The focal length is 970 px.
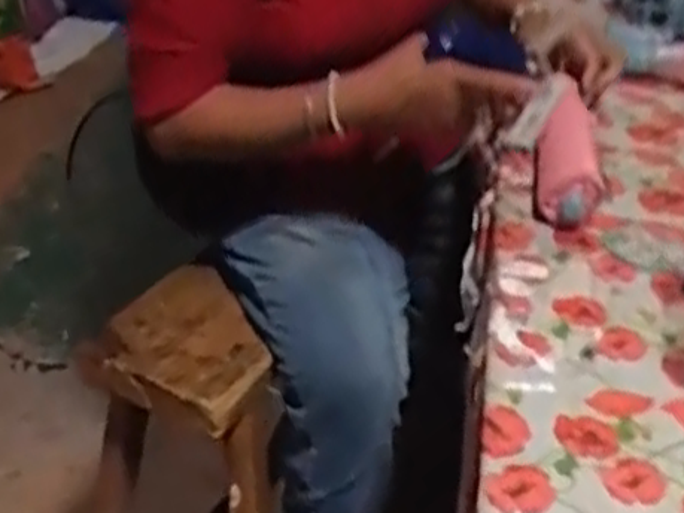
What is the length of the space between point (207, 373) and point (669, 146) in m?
0.493

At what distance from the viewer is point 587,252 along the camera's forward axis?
2.539 ft

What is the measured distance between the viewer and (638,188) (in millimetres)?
863

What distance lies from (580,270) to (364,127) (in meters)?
0.266

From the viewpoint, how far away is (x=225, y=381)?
94.5 centimetres

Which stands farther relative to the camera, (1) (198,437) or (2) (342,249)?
(1) (198,437)

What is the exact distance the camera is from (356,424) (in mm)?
943

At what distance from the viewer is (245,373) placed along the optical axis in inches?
37.60

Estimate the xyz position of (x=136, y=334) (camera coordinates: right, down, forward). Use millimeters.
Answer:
(-212, 81, 1002)

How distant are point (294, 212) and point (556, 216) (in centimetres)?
33.9

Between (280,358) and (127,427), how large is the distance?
0.201m

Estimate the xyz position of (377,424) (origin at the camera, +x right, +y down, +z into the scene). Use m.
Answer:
(0.035, 0.162, 0.941)

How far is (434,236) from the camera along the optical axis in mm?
1071

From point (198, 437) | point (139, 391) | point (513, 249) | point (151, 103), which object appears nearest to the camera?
point (513, 249)

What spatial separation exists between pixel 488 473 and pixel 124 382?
0.498m

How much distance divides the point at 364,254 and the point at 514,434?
426 millimetres

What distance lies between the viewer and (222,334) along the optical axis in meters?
1.007

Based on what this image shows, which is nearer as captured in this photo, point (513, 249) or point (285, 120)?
point (513, 249)

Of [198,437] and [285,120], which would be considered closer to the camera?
[285,120]

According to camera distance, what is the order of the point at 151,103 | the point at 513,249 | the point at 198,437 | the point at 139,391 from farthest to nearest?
the point at 198,437, the point at 139,391, the point at 151,103, the point at 513,249

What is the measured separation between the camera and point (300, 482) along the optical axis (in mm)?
1029

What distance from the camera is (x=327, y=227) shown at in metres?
1.031

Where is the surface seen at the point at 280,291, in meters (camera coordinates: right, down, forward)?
(-0.061, 0.035, 0.972)
